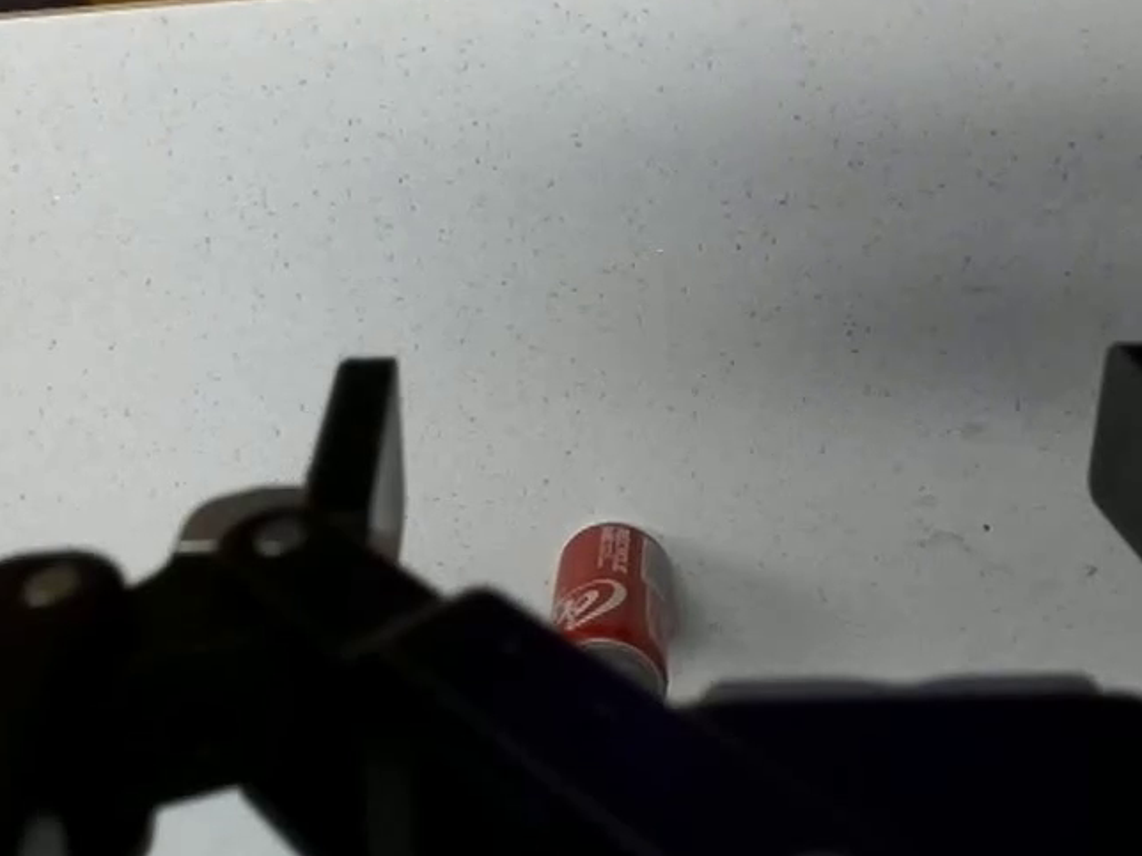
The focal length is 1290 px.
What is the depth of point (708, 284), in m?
0.62
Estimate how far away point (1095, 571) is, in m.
0.64
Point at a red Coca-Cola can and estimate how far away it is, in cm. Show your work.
Location: (614, 573)
Opposite edges: (554, 597), (672, 613)
Apparent span = √((672 − 554)² + (613 − 597)²) = 119 px
Real span ≈ 5.7 cm
Distance = focal length × real span ÷ apparent span = 1290 × 5.7 ÷ 119 = 61.8 cm
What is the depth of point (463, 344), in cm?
64.6
